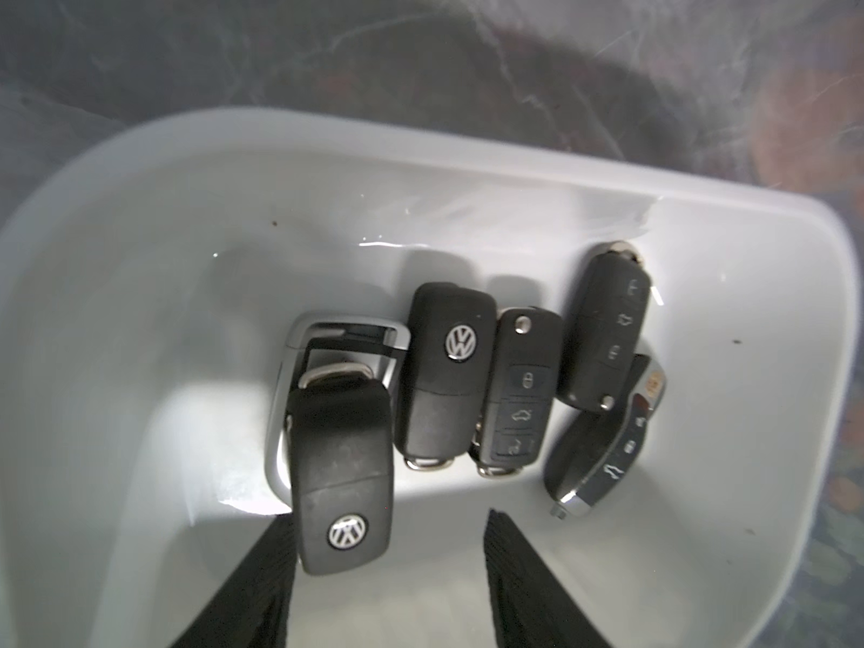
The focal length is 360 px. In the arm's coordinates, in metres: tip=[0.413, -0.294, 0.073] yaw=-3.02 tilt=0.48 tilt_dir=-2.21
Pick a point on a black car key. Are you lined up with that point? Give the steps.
Black car key: pixel (343, 476)
Going straight down, the gripper lands at: (376, 488)
Gap right in the image ≈ -0.010 m
Gap up in the image ≈ 0.005 m
Image right, in the arm's axes = (cos(yaw), sin(yaw)) = (cos(-3.02), sin(-3.02)) = (-0.993, -0.121)
Image up, in the arm's axes = (-sin(yaw), cos(yaw)) = (0.121, -0.993)
Move = gap right · image right + gap up · image up = -0.010 · (-0.993, -0.121) + 0.005 · (0.121, -0.993) = (0.011, -0.004) m
Target = tip + move = (0.413, -0.294) + (0.011, -0.004) = (0.424, -0.298) m
Distance to move = √(0.011² + (-0.004)²) = 0.012 m
Lined up (within 0.02 m)? 0.012 < 0.02, so yes
